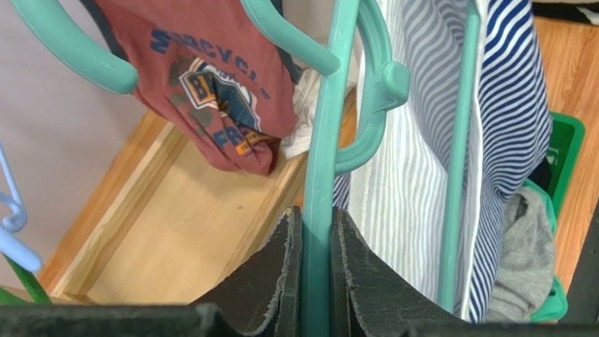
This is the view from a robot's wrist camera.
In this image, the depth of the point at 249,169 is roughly 66 centimetres.
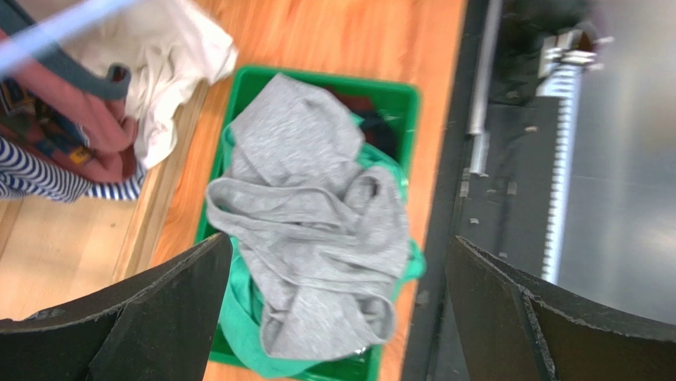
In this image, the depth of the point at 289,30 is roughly 58 centimetres.
